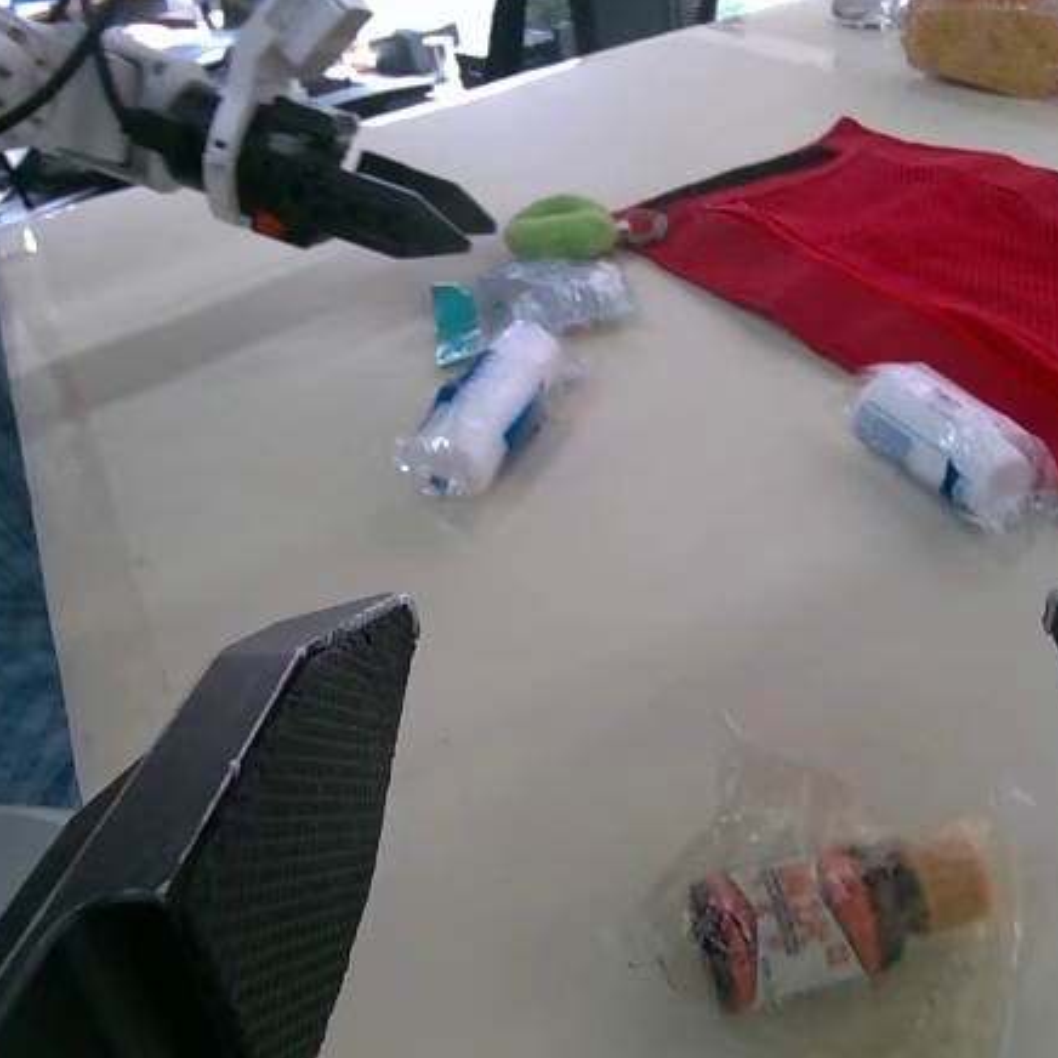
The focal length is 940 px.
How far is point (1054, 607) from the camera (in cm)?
10.3
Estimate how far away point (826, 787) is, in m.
0.236
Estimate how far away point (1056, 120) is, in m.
0.553
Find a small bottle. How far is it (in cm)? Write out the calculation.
Position in the image: (799, 925)
Opposite edges: (701, 950), (988, 878)
Size in the image = sqrt((988 - 701)^2 + (950 - 878)^2) = 296 px
Actual size ≈ 6.5 cm
Distance from the camera = focal length * actual size / size in the image = 940 * 6.5 / 296 = 20.6 cm
